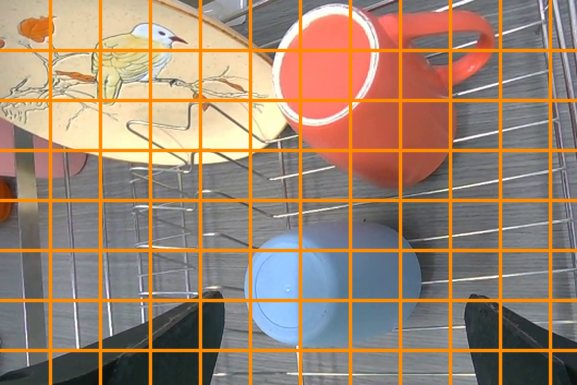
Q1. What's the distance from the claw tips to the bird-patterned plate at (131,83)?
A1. 23.1 centimeters

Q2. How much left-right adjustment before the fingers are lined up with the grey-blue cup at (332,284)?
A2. left: 0.5 centimeters

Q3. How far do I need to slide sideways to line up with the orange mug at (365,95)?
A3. right: 0.9 centimeters

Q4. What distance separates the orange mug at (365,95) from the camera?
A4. 18.7 centimeters

